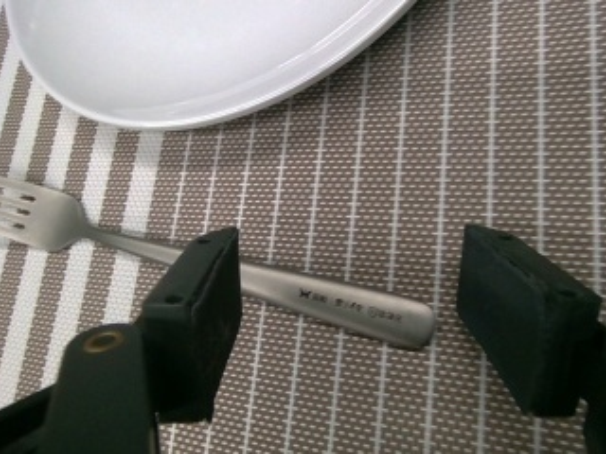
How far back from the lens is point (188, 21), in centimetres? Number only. 16.1
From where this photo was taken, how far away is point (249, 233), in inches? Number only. 5.4
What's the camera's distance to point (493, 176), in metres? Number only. 0.114
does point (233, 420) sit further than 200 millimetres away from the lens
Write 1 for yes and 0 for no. 0
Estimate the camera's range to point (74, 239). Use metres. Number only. 0.159
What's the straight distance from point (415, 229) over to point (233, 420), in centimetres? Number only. 7.9
